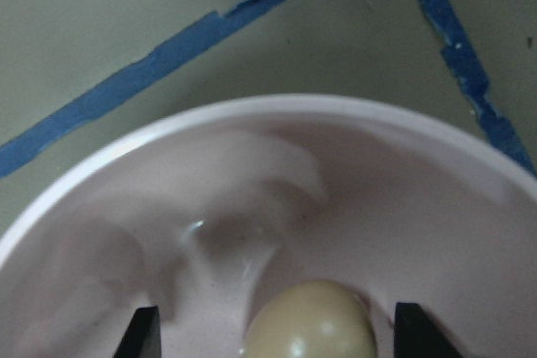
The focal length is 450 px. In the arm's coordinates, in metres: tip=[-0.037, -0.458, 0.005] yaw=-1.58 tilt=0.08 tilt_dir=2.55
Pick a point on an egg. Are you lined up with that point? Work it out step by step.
Egg: pixel (309, 343)
Spot straight below the gripper: (274, 322)
Gap right in the image ≈ 0.011 m
Gap up in the image ≈ -0.001 m
Image right, in the arm's axes = (cos(yaw), sin(yaw)) = (cos(-1.58), sin(-1.58)) = (-0.009, -1.000)
Image up, in the arm's axes = (-sin(yaw), cos(yaw)) = (1.000, -0.009)
Move = gap right * image right + gap up * image up = 0.011 * (-0.009, -1.000) + (-0.001) * (1.000, -0.009) = (-0.001, -0.011) m
Target = tip + move = (-0.037, -0.458) + (-0.001, -0.011) = (-0.038, -0.469) m
Distance to move = sqrt((-0.001)^2 + (-0.011)^2) = 0.011 m
Lined up (within 0.02 m)? 0.011 < 0.02, so yes
